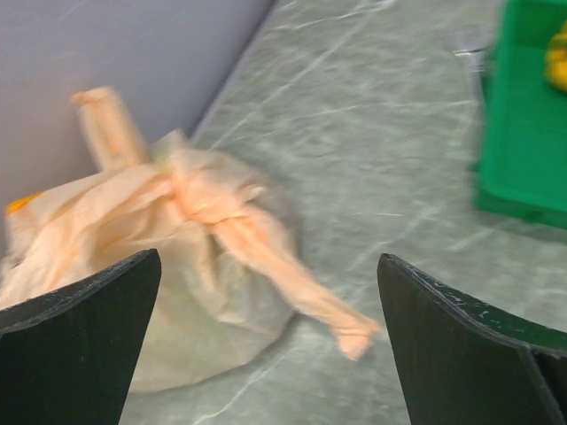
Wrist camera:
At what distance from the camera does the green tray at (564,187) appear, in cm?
38.4 centimeters

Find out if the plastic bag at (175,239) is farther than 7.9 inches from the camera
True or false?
true

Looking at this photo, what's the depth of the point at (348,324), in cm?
26.3 centimeters

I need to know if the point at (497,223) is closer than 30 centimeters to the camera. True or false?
false

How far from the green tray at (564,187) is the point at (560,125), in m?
0.074 meters

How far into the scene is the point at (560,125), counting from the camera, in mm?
408 millimeters

